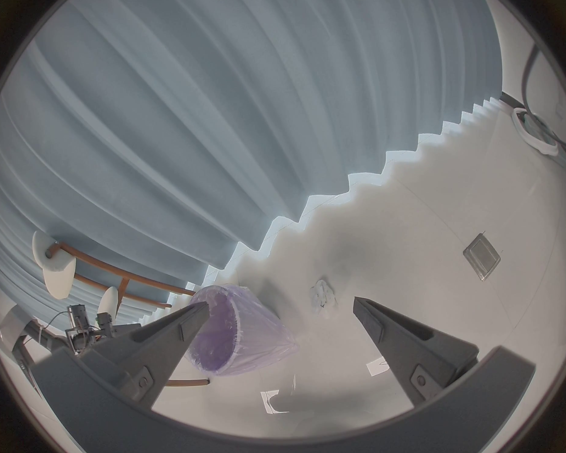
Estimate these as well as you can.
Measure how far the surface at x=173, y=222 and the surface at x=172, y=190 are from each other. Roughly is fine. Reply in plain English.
roughly 18 centimeters

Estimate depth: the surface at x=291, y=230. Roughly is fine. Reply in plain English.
Close to 68 centimeters.

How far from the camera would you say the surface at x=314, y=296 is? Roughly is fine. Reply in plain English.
The surface at x=314, y=296 sits about 46 centimeters away.

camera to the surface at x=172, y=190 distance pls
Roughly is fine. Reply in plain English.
The camera is 36 centimeters from the surface at x=172, y=190.

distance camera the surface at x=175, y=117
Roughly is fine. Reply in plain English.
31 centimeters or so.

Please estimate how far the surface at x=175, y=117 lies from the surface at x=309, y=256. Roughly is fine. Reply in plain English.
The distance is about 61 centimeters.

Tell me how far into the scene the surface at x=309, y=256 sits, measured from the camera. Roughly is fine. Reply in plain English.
Depth: 58 centimeters.

